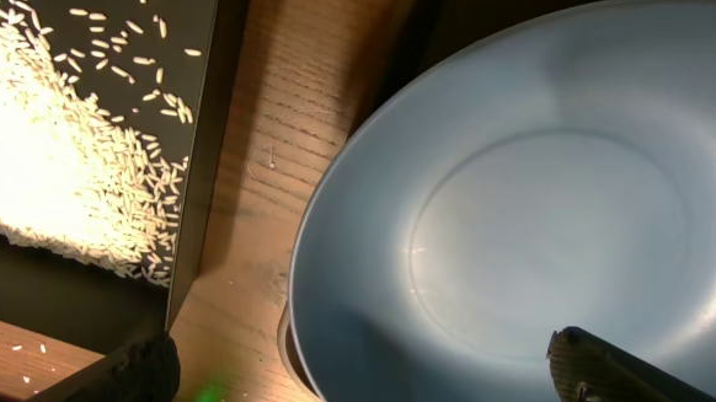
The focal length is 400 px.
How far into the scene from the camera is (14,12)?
15.8cm

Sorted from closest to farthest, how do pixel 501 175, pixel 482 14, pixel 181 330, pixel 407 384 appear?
pixel 482 14 → pixel 501 175 → pixel 407 384 → pixel 181 330

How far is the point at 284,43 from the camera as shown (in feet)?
0.503

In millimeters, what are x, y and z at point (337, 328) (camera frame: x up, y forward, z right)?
(-54, 166, -8)

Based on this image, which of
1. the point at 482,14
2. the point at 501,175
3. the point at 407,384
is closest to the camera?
the point at 482,14

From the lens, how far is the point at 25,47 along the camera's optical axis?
0.535ft

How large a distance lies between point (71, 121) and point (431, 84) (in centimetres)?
15.9

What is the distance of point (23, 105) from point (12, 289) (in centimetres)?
8.6

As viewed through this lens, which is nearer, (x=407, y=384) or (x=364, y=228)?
(x=364, y=228)

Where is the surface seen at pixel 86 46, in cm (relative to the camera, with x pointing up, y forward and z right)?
(6.2, 16.0, -10.8)

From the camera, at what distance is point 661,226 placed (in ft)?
0.533

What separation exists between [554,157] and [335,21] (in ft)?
0.324

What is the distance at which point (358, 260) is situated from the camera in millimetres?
167

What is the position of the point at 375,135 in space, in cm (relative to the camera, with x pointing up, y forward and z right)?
(1.9, 11.8, 0.5)

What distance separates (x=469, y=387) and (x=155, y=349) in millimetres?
161

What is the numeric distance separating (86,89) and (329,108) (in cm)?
10.3

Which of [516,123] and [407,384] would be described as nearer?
[516,123]

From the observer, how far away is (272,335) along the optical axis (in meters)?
0.214

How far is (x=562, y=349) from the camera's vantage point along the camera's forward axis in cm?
8.6

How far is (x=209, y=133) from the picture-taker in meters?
0.151

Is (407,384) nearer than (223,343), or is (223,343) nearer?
(407,384)

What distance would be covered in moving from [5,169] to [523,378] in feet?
0.892

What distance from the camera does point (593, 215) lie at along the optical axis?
0.164 metres
